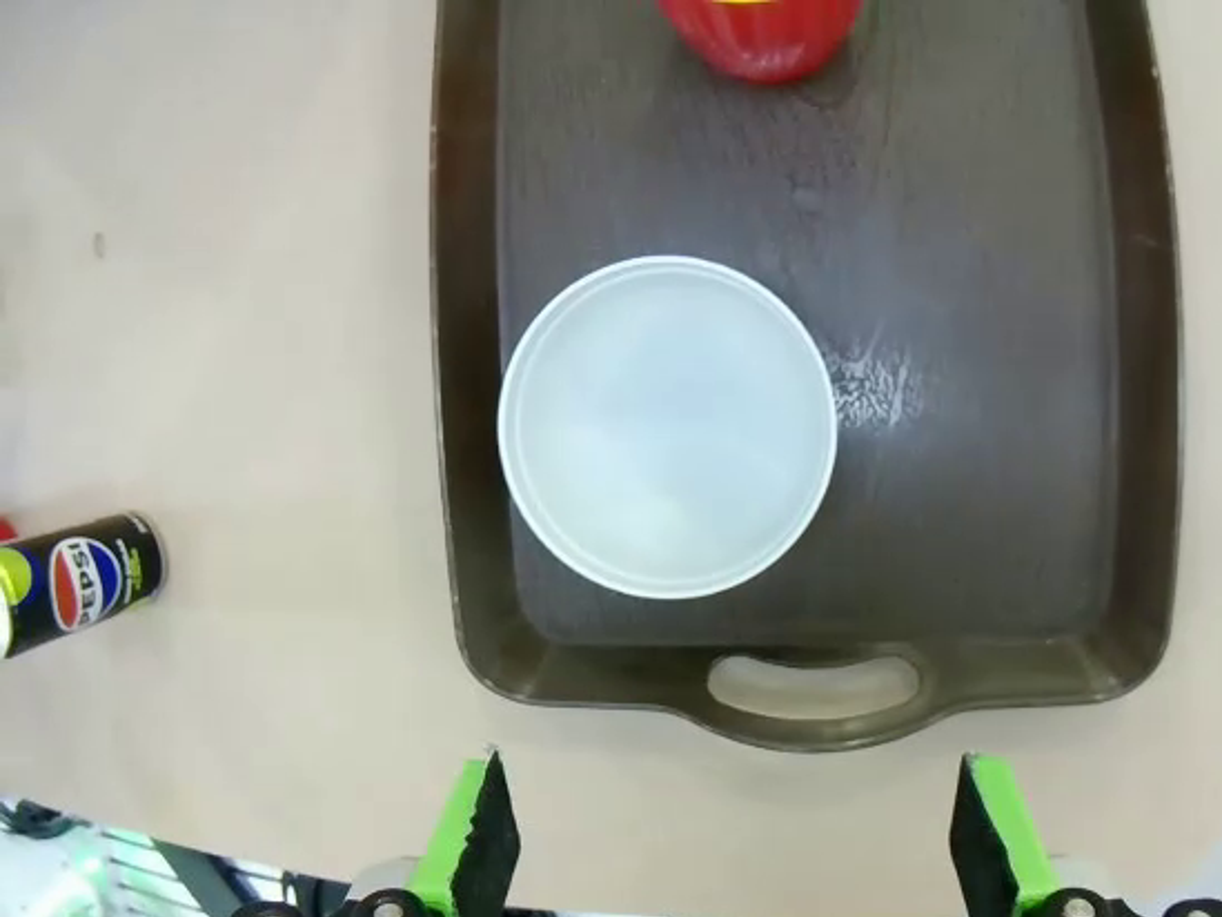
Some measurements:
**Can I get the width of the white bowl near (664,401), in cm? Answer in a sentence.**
The real-world width of the white bowl near (664,401) is close to 11.3 cm.

